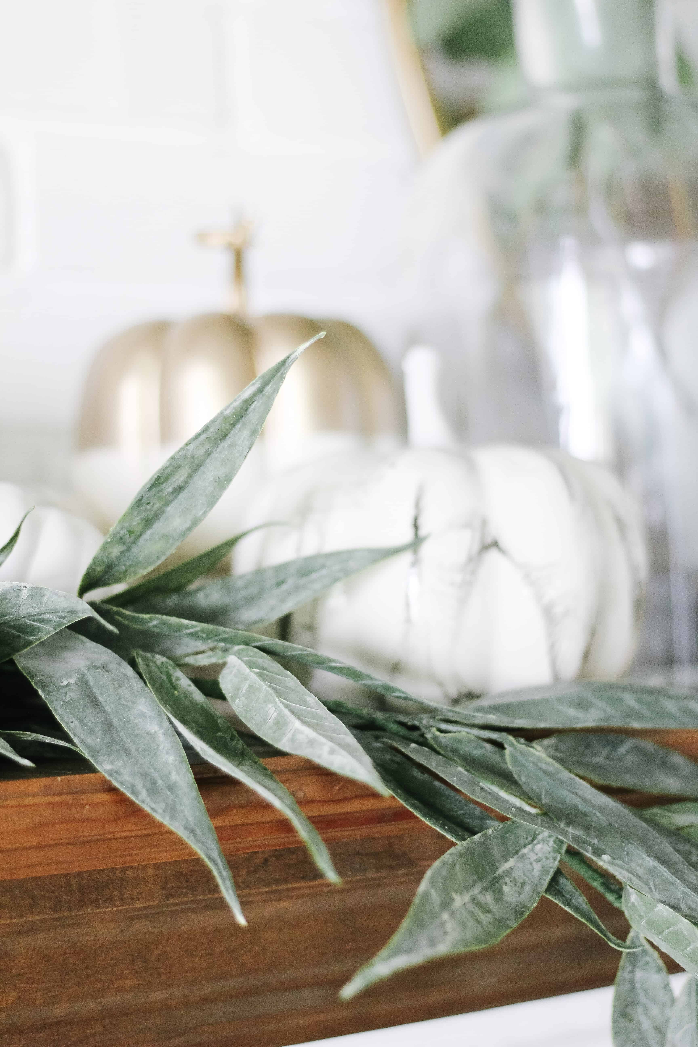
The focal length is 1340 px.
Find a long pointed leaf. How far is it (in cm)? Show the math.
Pixel: (222, 644)
Edge pixels: (103, 616), (432, 707)
Size in the image = sqrt((432 - 103)**2 + (707 - 616)**2) = 341 px
Real size ~ 8.7 cm
Distance from the camera = focal length * real size / size in the image = 1340 * 8.7 / 341 = 34.2 cm
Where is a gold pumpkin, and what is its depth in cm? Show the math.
Pixel: (205, 380)
Edge pixels: (80, 430), (381, 361)
Size in the image = sqrt((381 - 80)**2 + (430 - 361)**2) = 309 px
Real size ~ 11.2 cm
Distance from the camera = focal length * real size / size in the image = 1340 * 11.2 / 309 = 48.6 cm
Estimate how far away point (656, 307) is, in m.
0.57
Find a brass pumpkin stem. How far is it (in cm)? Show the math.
Pixel: (237, 260)
Edge pixels: (227, 229), (242, 315)
Size in the image = sqrt((242 - 227)**2 + (315 - 229)**2) = 87 px
Real size ~ 3.5 cm
Distance from the camera = focal length * real size / size in the image = 1340 * 3.5 / 87 = 53.9 cm
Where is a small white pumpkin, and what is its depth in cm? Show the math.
Pixel: (471, 569)
Edge pixels: (242, 543), (644, 587)
Size in the image = sqrt((644 - 242)**2 + (587 - 543)**2) = 404 px
Real size ~ 11.5 cm
Distance from the camera = focal length * real size / size in the image = 1340 * 11.5 / 404 = 38.1 cm
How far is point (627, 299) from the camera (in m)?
0.57
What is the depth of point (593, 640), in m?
0.39
